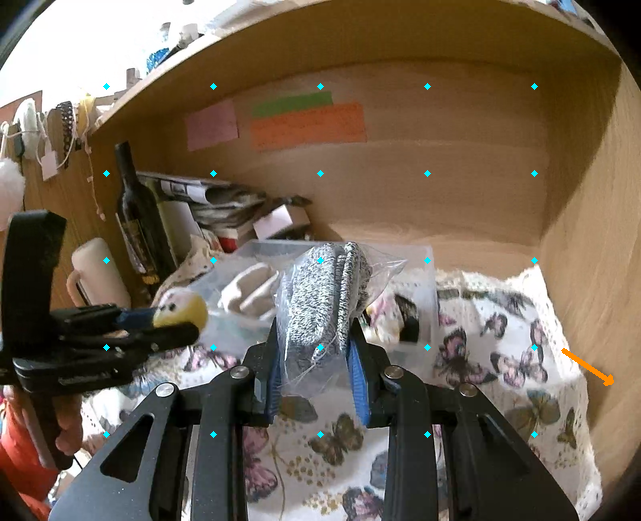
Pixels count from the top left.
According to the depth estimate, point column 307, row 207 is 44.8 centimetres from the camera.
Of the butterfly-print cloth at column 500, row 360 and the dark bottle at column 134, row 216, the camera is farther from the dark bottle.
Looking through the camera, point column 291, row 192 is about 44.5 centimetres away.
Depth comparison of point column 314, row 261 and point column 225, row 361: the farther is point column 225, row 361.
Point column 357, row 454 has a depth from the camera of 14.9 centimetres.
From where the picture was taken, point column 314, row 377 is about 11.2 centimetres away.
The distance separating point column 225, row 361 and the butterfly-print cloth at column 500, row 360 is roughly 30.2 centimetres.
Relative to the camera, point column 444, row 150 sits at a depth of 31.2 centimetres.
